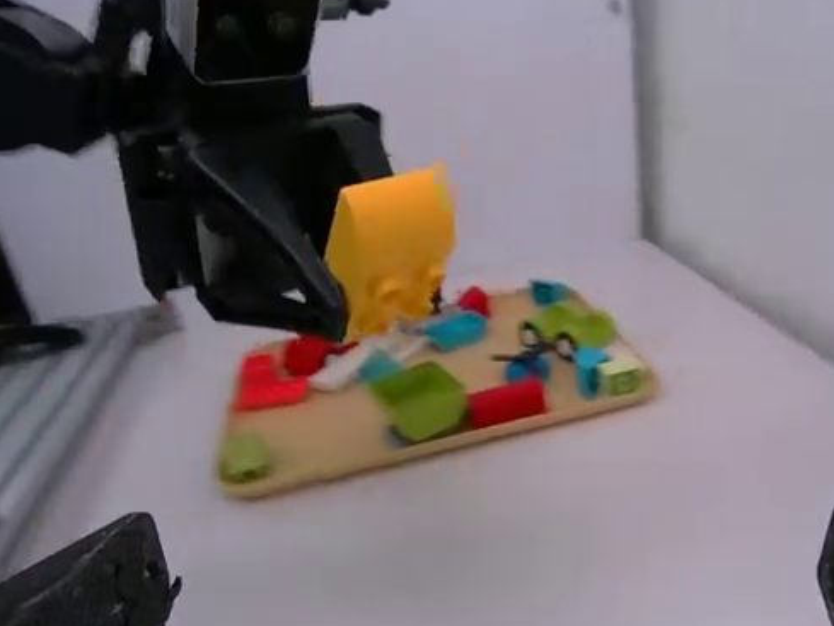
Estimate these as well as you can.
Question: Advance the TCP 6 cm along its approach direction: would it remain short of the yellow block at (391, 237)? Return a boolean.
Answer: true

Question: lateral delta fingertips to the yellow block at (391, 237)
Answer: left 29 mm

